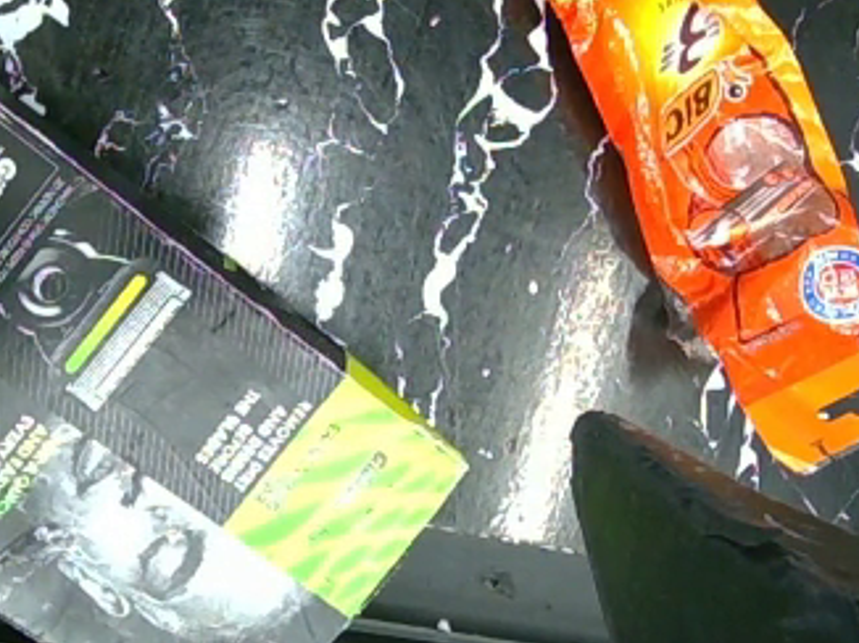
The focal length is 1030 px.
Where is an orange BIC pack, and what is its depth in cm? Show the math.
Pixel: (828, 346)
Opposite edges: (647, 244), (833, 151)
Size in pixels = sqrt((833 - 647)**2 + (244 - 151)**2) = 208 px
Physical size ~ 6.4 cm
Depth = focal length * physical size / size in pixels = 1030 * 6.4 / 208 = 31.7 cm
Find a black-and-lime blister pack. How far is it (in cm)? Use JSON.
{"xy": [201, 488], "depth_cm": 24.8}
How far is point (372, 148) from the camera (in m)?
0.29
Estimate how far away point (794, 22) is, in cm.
31.8
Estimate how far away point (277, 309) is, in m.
0.25
